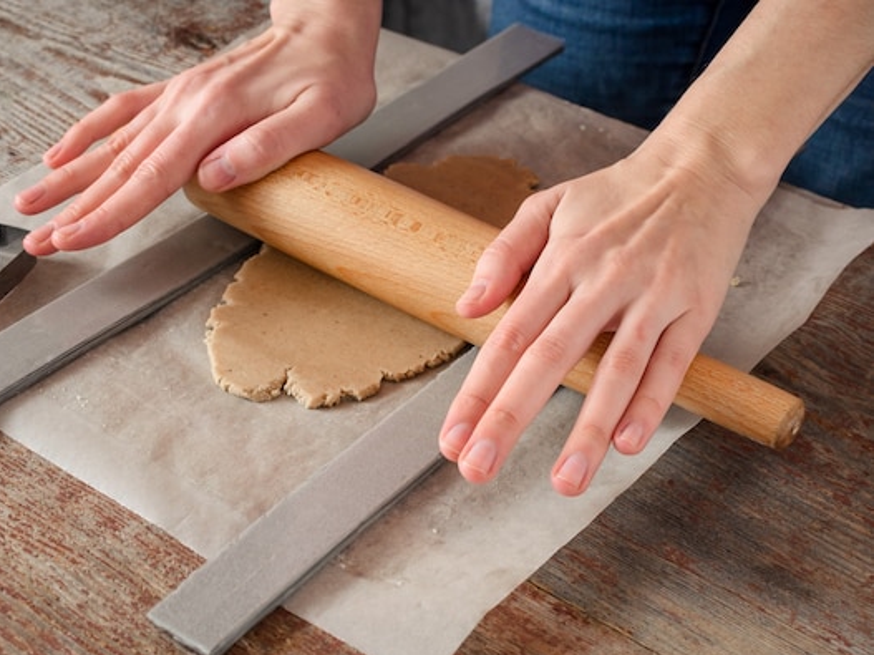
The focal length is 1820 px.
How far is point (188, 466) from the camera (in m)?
0.92
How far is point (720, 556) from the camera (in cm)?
89.0
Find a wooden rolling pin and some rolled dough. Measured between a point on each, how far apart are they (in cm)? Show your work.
Wooden rolling pin: at (440, 271), depth: about 96.0 cm
Rolled dough: at (342, 319), depth: about 100.3 cm
Offset in the image plane: about 5.8 cm
Depth offset = 100.3 - 96.0 = 4.3 cm
Total distance = sqrt(offset in the image plane^2 + depth offset^2) = sqrt(5.8^2 + 4.3^2) = 7.2 cm
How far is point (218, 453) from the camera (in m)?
0.93
